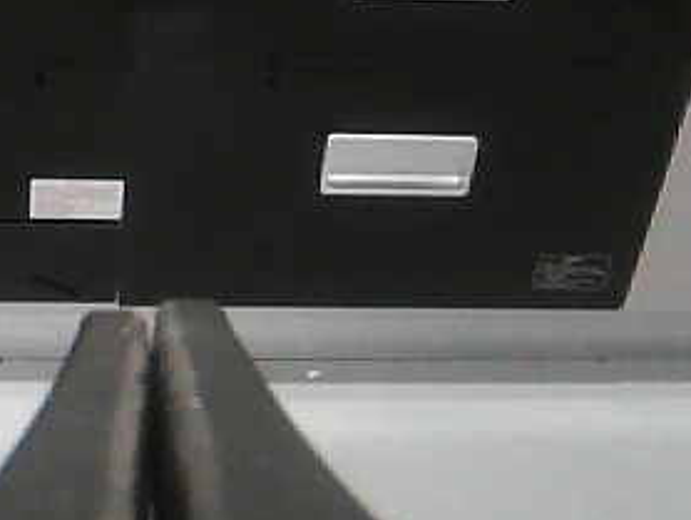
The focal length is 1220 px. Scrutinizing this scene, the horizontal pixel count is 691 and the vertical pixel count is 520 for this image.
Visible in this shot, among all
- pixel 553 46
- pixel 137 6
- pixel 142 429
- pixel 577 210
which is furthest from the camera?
pixel 577 210

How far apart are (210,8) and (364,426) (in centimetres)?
52.4

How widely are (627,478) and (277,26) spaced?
631 millimetres

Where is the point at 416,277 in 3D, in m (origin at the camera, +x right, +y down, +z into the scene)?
(0.077, 0.018, 1.434)

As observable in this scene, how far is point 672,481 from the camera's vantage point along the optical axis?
57.40 inches

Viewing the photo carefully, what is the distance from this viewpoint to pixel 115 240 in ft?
4.32

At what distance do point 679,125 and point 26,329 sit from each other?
0.74 metres

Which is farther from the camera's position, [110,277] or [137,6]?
[110,277]

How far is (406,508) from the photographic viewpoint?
4.461 ft

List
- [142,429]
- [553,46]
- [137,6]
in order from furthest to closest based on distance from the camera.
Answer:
1. [553,46]
2. [137,6]
3. [142,429]

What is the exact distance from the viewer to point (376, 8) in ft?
3.97

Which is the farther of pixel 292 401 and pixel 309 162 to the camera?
pixel 292 401

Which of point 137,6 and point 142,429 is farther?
point 137,6

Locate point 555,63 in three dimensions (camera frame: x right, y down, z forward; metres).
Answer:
(0.212, -0.200, 1.293)

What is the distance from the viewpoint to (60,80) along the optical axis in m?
1.18

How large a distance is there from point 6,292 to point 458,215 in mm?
499

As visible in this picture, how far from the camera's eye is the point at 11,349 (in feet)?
4.55

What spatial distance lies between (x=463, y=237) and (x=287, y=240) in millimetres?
196

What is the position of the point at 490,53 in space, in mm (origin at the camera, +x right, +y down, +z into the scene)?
(146, -207, 1269)

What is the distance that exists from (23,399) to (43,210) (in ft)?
0.77

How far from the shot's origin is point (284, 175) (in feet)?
4.30

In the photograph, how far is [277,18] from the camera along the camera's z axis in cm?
119.2

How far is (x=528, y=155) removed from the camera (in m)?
1.36
